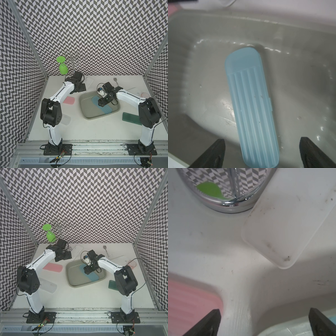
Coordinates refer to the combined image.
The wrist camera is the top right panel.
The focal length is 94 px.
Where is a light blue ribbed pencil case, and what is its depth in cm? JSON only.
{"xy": [251, 104], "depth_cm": 16.6}
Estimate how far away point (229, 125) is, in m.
0.213
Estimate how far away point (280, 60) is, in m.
0.181
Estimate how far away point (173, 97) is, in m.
0.212
